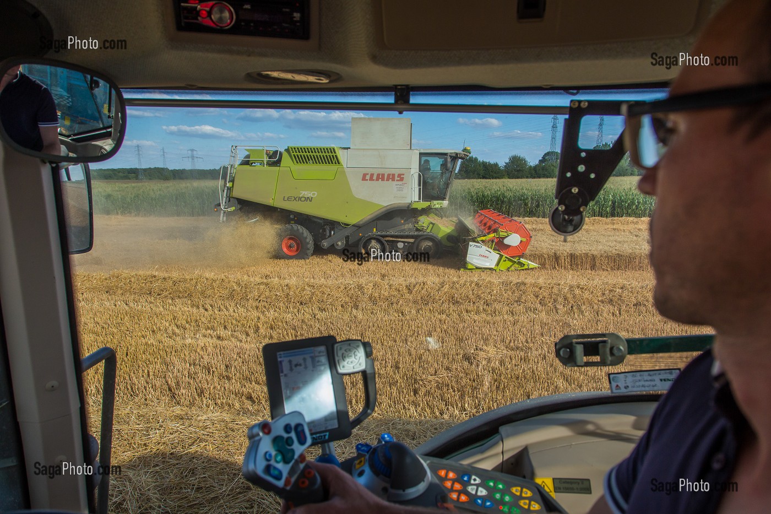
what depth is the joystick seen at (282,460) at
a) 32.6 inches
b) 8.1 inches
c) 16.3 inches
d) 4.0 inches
a
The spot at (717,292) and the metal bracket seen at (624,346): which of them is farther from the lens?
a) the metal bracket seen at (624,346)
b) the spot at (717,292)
a
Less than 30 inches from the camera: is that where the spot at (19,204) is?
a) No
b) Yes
a
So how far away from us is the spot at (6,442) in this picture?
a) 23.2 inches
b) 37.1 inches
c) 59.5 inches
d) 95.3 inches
b
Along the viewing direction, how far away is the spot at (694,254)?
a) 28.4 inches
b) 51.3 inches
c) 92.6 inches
a
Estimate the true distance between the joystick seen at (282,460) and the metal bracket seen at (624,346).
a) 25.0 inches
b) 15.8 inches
a
